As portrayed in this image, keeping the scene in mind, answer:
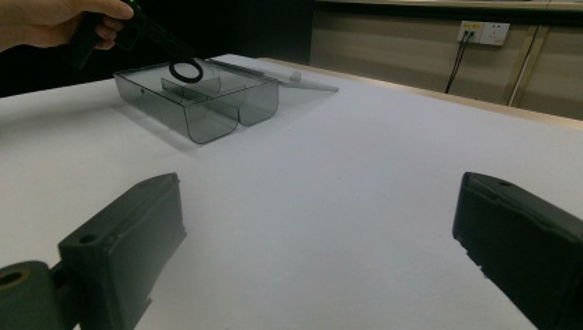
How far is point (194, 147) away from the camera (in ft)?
0.993

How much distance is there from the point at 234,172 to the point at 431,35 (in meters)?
1.374

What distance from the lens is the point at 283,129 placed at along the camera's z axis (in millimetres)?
337

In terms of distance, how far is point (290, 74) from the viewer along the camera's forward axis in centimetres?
52.2

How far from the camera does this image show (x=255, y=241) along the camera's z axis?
0.637 ft

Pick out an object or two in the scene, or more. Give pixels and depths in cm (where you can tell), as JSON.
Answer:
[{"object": "ring", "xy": [186, 70]}, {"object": "box", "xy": [206, 103], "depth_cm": 29.2}, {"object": "wall socket", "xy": [483, 32], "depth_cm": 119.1}]

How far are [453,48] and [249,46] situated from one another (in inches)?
35.03

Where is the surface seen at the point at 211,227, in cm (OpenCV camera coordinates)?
(-5.5, 4.3, 20.5)

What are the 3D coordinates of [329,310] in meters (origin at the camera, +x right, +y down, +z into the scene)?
(0.020, 0.075, 0.153)

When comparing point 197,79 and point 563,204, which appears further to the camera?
point 197,79

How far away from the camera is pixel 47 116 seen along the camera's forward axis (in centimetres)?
37.5

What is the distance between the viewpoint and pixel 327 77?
1.677 ft

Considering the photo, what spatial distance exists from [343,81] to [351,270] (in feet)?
1.230

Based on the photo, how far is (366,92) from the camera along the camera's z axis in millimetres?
440

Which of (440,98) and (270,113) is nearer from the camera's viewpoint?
(270,113)

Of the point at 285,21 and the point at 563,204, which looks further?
the point at 285,21

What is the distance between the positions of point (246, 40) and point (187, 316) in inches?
38.99

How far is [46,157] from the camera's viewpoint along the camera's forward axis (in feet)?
0.941
